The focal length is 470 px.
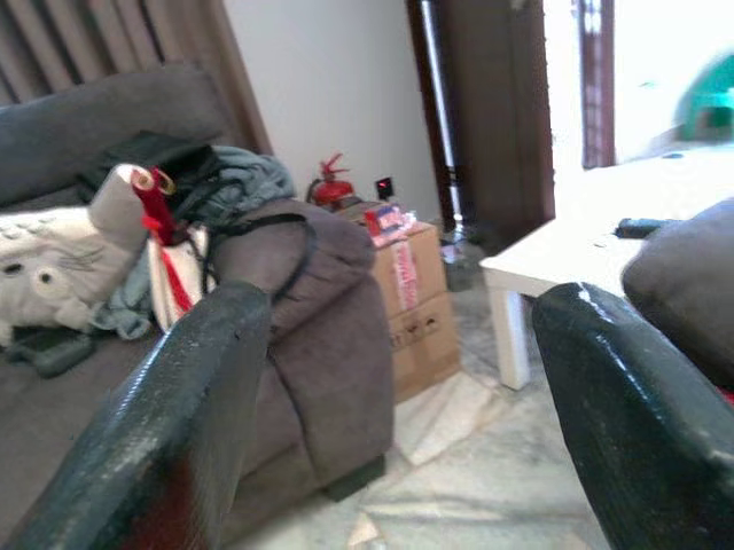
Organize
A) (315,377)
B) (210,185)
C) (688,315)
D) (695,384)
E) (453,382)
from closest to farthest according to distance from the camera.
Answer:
(695,384) → (688,315) → (315,377) → (210,185) → (453,382)

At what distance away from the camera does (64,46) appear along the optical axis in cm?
129.3

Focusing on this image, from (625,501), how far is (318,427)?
865 mm

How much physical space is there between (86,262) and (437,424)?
0.851 metres

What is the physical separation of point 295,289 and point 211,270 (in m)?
0.215

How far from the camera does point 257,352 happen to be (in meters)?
0.094

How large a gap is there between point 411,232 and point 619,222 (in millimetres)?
474

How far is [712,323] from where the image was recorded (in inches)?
17.77

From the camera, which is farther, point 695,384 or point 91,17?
point 91,17

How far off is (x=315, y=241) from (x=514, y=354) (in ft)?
2.014

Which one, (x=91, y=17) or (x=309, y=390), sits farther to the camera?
(x=91, y=17)

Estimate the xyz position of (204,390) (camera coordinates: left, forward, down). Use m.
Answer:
(0.022, 0.063, 0.016)

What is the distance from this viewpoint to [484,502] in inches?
36.45

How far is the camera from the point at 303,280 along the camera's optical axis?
76.2 cm

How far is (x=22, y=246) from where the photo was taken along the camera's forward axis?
89.0cm

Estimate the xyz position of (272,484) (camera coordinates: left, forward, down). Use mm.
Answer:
(183, 876, 395)

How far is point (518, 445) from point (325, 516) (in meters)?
0.451

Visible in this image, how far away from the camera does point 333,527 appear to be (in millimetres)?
949

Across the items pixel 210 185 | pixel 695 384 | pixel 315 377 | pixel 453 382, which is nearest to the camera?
pixel 695 384

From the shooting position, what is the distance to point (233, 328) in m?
0.077

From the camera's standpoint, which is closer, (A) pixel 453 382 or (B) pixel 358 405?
(B) pixel 358 405

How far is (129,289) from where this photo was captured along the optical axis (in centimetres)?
91.1

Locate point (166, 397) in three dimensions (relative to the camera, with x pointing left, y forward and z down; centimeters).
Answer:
(2.6, 6.0, 1.6)
